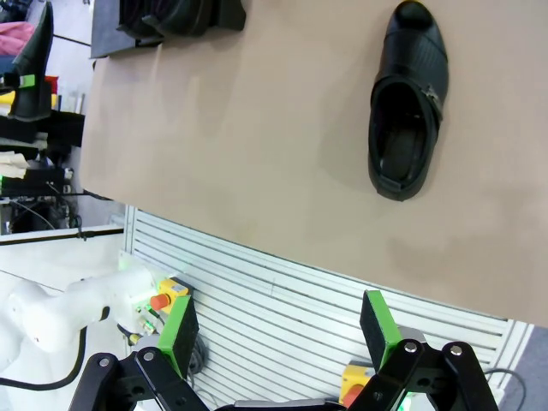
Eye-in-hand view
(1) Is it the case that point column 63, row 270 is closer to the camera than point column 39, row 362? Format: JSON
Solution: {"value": true}
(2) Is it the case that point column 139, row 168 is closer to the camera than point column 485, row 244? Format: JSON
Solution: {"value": false}
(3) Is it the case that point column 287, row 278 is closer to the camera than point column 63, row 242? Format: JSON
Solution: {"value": true}
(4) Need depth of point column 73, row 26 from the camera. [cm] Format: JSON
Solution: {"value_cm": 244.3}
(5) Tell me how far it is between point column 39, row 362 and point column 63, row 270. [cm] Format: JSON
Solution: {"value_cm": 81.9}
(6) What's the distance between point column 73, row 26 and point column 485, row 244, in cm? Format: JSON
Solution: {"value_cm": 384.0}
